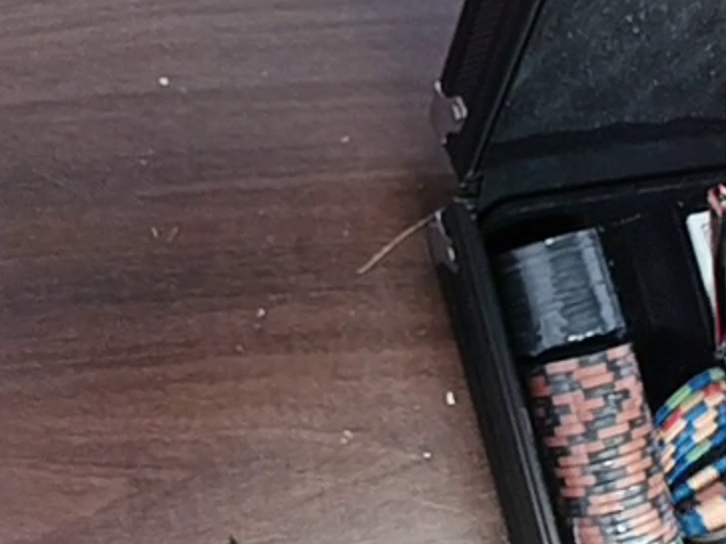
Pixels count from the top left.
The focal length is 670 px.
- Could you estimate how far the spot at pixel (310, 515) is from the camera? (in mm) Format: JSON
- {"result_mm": 212}
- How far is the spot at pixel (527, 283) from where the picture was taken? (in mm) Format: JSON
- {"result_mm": 207}
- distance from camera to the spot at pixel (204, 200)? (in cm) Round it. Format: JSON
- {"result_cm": 23}
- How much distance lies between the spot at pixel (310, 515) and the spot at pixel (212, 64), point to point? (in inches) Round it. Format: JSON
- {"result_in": 6}
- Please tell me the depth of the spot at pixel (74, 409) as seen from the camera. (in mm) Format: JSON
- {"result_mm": 202}
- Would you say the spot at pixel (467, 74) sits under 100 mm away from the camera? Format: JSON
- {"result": false}
